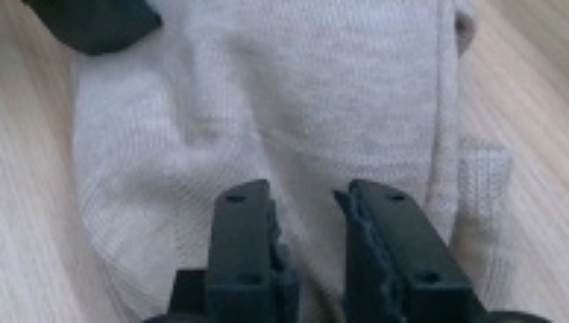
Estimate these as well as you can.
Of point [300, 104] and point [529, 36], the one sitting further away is point [529, 36].
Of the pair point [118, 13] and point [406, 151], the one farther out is point [118, 13].
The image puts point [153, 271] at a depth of 3.7 in.
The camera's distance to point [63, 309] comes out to 4.6 in.
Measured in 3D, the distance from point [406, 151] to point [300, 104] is 0.7 in.
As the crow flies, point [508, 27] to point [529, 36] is 0.2 in.
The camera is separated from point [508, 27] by 6.1 in.
